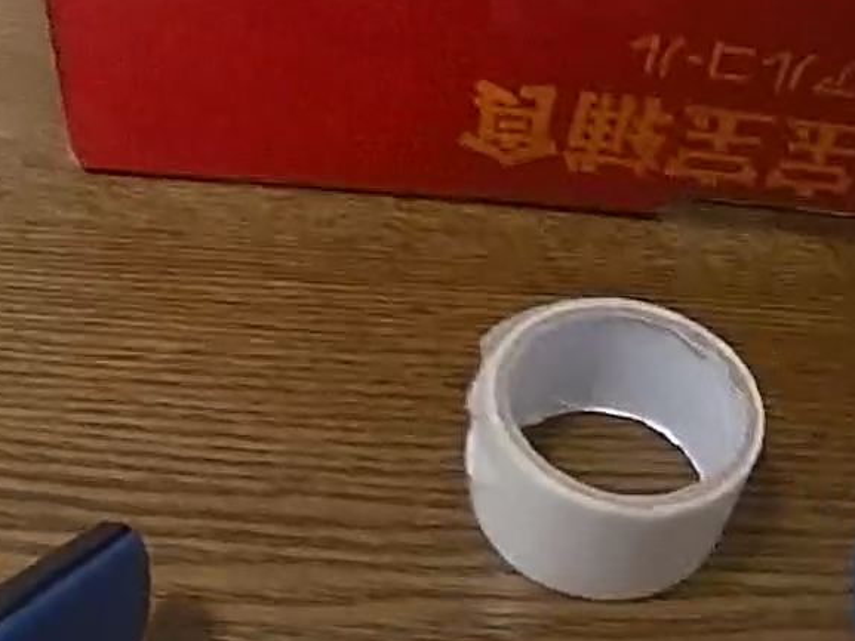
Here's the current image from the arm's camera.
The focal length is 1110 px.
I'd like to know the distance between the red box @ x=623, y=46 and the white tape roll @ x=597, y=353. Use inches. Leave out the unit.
2.4
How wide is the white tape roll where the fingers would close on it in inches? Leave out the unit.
1.7
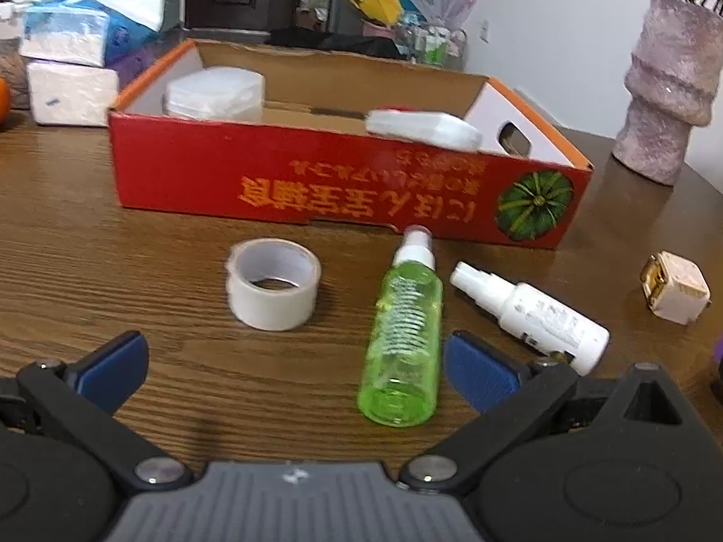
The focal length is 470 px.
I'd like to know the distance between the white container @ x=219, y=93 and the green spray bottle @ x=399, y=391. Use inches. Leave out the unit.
8.1
